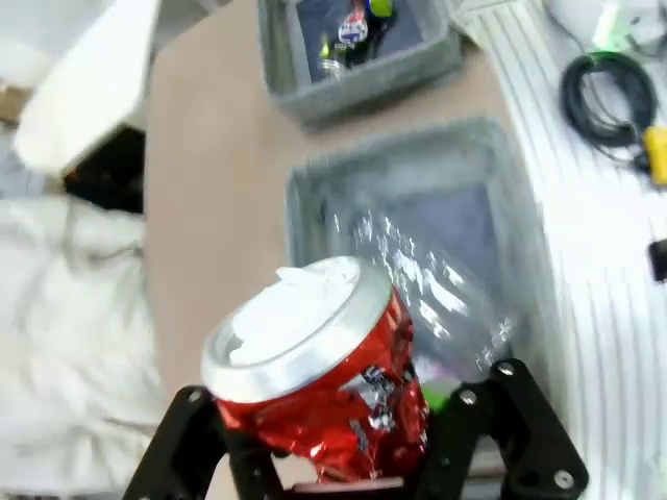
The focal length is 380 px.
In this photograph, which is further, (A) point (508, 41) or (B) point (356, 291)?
(A) point (508, 41)

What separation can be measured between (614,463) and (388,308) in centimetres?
55.5

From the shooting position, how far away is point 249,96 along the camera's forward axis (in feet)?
1.76

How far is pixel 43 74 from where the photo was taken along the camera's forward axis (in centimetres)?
121.5

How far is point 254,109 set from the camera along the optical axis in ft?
1.74

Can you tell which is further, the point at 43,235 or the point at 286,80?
the point at 43,235

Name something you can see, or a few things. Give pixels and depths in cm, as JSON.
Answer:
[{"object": "crushed red can", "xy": [318, 380], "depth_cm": 8.6}]

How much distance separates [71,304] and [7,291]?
0.395 ft

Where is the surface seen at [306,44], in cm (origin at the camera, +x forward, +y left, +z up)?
(48.8, 3.8, 30.6)

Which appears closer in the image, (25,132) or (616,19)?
(616,19)

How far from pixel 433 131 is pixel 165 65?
613 mm

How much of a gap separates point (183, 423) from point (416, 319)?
32.0 cm

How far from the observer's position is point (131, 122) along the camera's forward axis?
739mm

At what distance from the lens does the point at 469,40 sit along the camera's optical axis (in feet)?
1.28

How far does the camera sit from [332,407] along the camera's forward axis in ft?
0.29

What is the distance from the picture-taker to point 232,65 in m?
0.56

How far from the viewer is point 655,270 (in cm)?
38.5

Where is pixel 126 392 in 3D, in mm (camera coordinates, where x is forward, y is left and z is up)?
(555, 356, -235)
